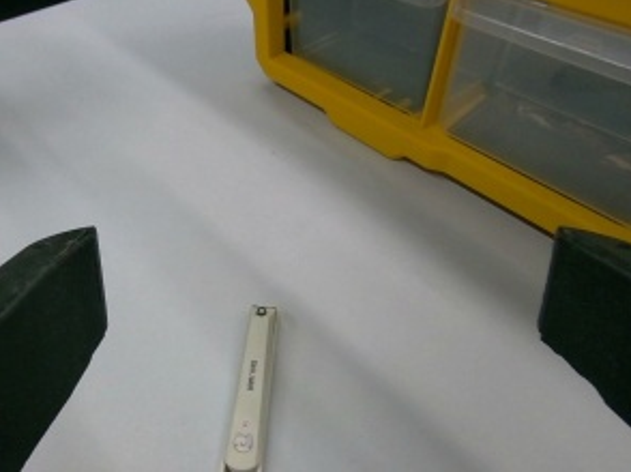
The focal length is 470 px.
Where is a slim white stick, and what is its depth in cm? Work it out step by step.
Pixel: (252, 406)
Edge pixels: (237, 387), (271, 392)
Size in the image = sqrt((271 - 237)**2 + (392 - 387)**2) = 34 px
Physical size ~ 1.3 cm
Distance = focal length * physical size / size in the image = 470 * 1.3 / 34 = 18.0 cm
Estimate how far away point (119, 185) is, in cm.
27.3
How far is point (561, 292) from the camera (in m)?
0.086
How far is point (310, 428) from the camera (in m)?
0.177
